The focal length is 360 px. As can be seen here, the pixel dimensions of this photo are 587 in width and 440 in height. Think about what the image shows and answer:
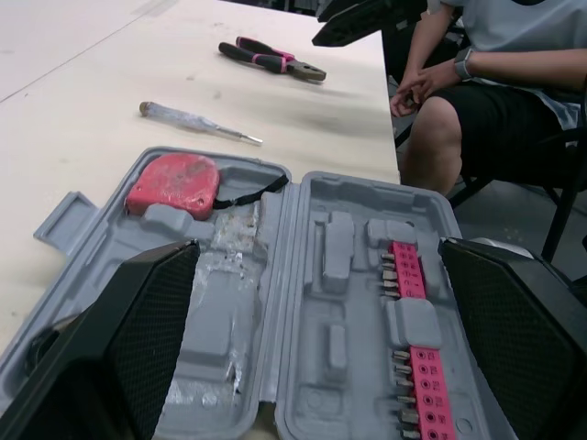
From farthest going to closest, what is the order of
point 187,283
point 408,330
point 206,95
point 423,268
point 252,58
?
point 252,58 → point 206,95 → point 423,268 → point 408,330 → point 187,283

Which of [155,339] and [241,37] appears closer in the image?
[155,339]

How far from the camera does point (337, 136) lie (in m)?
0.380

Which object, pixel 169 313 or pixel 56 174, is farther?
pixel 56 174

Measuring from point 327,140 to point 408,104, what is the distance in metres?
0.679

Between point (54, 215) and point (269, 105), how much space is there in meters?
0.264

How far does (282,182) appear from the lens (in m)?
0.277

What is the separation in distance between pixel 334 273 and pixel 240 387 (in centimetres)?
8.6

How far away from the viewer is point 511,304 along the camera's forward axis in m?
0.070

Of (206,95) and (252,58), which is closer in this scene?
(206,95)

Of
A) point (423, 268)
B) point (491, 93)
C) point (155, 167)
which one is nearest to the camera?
point (423, 268)

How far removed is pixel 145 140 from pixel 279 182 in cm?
14.5

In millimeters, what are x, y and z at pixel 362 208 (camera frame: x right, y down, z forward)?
(57, -11, 285)

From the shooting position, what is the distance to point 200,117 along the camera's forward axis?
0.355m

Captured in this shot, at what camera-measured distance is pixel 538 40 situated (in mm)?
882

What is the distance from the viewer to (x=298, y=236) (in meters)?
0.244

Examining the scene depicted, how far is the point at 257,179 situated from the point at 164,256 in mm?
218

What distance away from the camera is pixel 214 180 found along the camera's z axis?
271 millimetres

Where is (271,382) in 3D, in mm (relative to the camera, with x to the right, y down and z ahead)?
(-10, 78, 174)

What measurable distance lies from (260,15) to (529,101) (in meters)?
0.693

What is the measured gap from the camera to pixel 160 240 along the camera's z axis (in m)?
0.236

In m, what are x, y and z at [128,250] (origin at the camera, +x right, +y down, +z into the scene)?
(-0.102, 0.018, 0.227)

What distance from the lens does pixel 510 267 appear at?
0.237 feet
